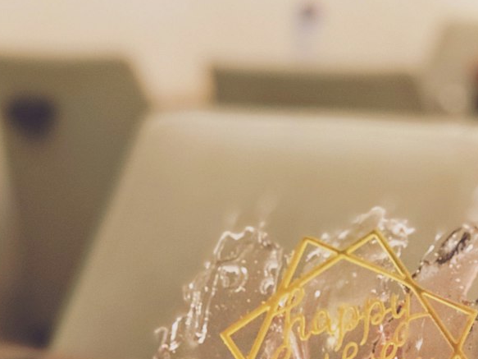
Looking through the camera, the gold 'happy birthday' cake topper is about 1.0 m away.
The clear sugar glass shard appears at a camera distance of 1.0 m.
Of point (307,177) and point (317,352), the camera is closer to point (317,352).
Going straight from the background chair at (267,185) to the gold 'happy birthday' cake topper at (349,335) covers 1.1 m.
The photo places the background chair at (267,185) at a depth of 2.1 m.
